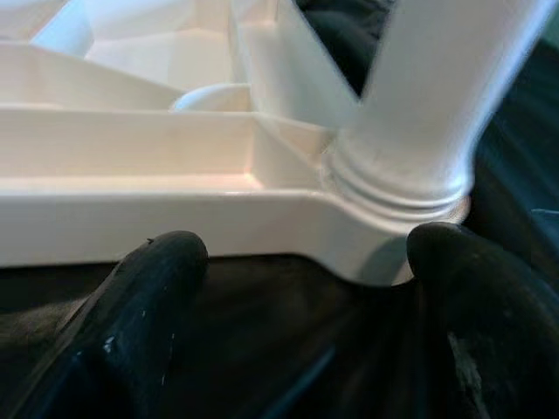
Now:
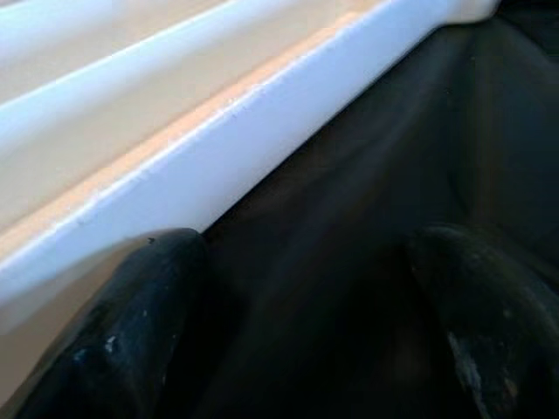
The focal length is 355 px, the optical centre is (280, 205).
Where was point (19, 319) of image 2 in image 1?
out of view
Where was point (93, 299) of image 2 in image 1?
on the gripper
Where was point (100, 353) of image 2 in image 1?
on the gripper
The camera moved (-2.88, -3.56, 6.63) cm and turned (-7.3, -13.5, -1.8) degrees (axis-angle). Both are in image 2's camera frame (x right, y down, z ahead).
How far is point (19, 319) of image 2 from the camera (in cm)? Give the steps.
Match in image 1: out of view, so can't triangulate
Estimated depth ≈ 7.0 cm
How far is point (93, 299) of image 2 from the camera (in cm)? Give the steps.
Match in image 1: it moves with the camera, so can't triangulate
Estimated depth ≈ 6.4 cm
